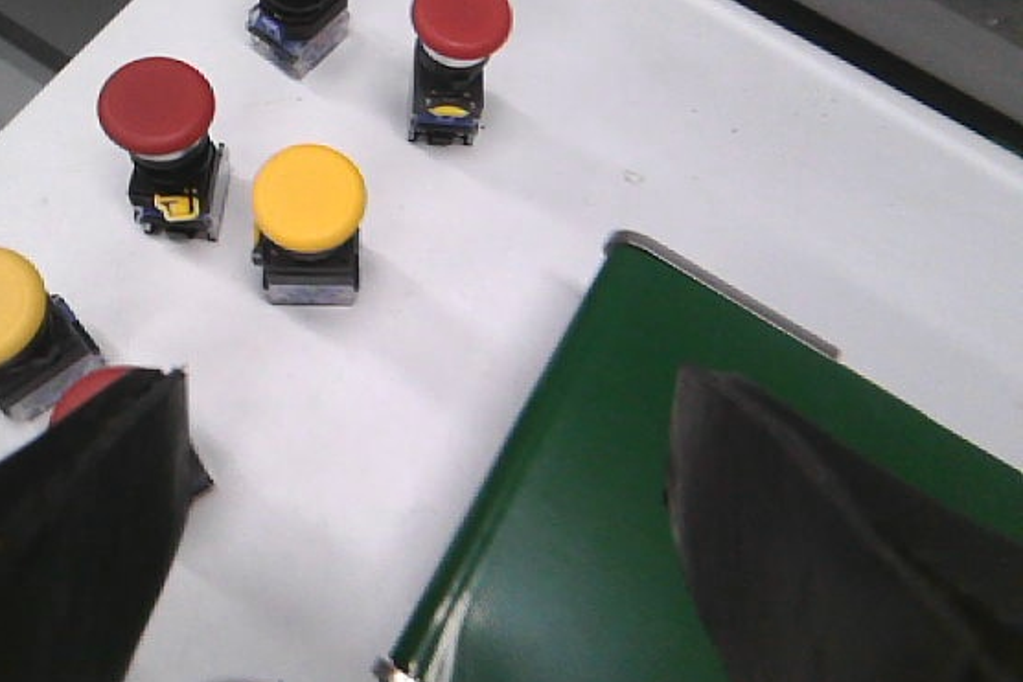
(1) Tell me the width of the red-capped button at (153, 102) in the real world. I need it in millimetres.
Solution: 37 mm
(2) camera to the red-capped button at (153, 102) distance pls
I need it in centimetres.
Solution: 30.4 cm
